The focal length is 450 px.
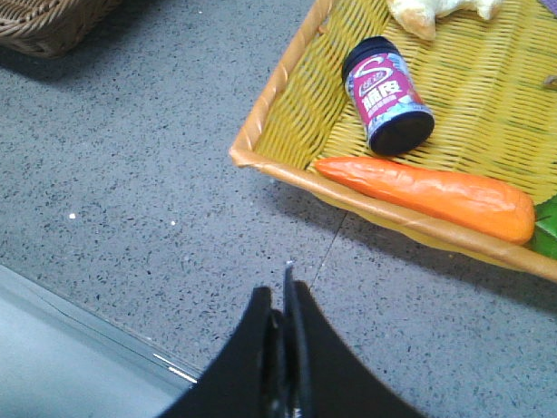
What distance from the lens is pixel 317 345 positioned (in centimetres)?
8.4

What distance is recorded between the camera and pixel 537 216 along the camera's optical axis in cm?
28.0

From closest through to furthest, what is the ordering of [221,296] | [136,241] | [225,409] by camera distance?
[225,409] → [221,296] → [136,241]

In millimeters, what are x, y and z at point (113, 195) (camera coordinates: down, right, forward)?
(-10, -123, 333)

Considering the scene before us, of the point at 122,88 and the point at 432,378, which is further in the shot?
the point at 122,88

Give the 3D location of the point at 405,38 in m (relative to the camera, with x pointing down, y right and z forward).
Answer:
(-0.155, 0.116, 0.405)

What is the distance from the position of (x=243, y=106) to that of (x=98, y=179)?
0.430ft

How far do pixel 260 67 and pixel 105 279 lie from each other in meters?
0.225

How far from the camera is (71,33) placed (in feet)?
1.266

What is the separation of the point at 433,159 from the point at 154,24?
0.291m

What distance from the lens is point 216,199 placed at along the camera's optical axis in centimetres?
33.2

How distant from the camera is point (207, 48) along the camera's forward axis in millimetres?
414

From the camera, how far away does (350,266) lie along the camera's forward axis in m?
0.305

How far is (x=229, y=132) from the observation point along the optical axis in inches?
14.31

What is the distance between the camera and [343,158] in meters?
0.313

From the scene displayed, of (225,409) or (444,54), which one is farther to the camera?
(444,54)

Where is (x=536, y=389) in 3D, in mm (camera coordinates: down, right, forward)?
(105, 150, 266)

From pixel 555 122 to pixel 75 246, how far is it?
1.236 ft

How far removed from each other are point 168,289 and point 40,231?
4.14 inches

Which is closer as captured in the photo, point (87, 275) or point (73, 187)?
point (87, 275)

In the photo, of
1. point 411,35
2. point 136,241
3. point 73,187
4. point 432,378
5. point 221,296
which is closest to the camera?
point 432,378

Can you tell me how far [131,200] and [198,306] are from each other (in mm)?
98

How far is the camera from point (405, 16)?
0.385 metres
